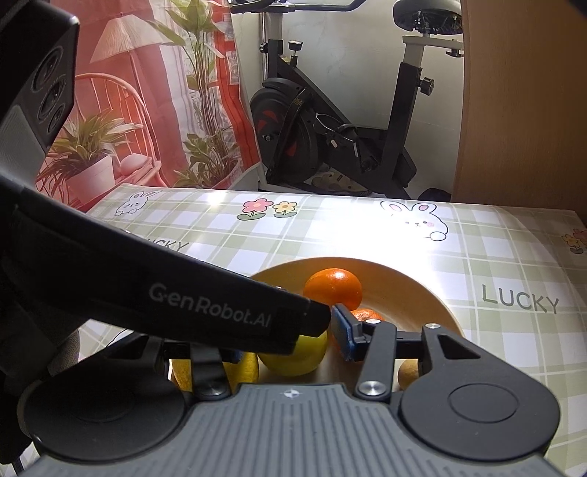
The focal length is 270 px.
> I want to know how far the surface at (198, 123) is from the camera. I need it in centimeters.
Its depth is about 82.3 cm.
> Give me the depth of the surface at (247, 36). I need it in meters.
Approximately 1.055 m.
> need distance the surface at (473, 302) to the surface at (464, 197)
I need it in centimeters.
Around 28.9 cm, point to point.
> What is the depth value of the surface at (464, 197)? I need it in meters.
Looks like 0.400 m.
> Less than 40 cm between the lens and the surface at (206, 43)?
Nope.
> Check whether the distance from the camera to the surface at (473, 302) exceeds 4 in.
Yep.
